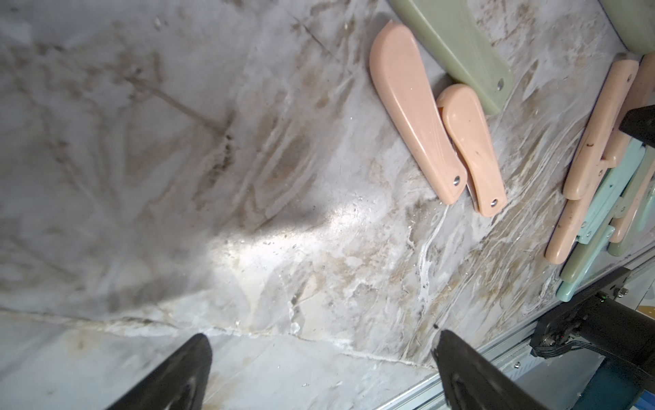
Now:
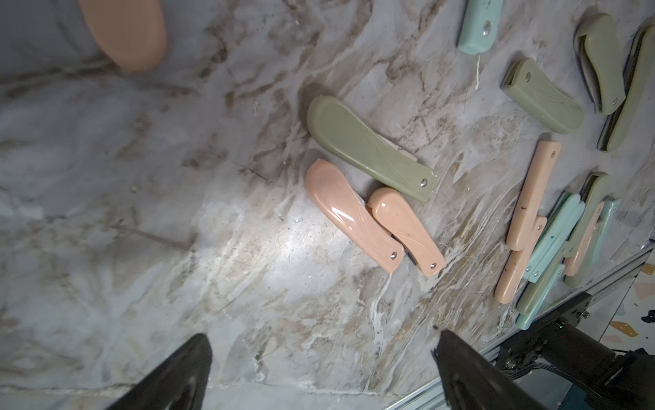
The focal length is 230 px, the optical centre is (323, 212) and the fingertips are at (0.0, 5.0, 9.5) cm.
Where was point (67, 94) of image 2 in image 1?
out of view
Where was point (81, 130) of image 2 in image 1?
out of view
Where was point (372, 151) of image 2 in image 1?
[454, 21]
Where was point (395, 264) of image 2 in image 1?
[456, 193]
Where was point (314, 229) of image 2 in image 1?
[370, 133]
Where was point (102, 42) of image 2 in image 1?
out of view
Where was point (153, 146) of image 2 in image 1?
out of view
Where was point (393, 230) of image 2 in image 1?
[461, 143]
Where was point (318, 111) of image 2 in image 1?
out of view
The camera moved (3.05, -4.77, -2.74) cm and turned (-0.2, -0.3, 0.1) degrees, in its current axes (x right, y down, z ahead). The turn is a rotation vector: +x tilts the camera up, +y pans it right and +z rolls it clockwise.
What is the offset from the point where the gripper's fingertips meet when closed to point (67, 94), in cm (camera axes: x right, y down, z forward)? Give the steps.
In image 1: out of view, so can't triangulate
Estimated depth ~ 8.5 cm
Right of the camera ~ -9.4 cm
Down from the camera ~ -4.1 cm
From the fingertips = (right, down, depth) - fingertips = (-9.4, -4.1, 8.5) - (0.0, 5.0, 9.5) = (-9.4, -9.1, -1.0) cm
Between the fingers? no
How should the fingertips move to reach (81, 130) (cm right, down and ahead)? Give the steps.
In image 1: out of view, so can't triangulate
Estimated depth ~ 8.9 cm
Right of the camera ~ -9.4 cm
Down from the camera ~ -3.0 cm
From the fingertips = (right, down, depth) - fingertips = (-9.4, -3.0, 8.9) - (0.0, 5.0, 9.5) = (-9.4, -8.0, -0.6) cm
Between the fingers? no
